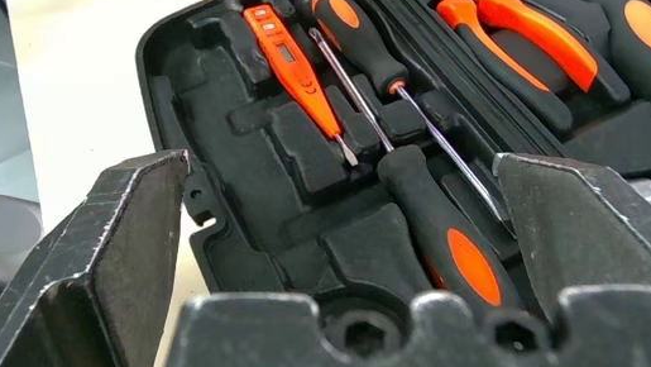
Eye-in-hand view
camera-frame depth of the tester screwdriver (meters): 0.26
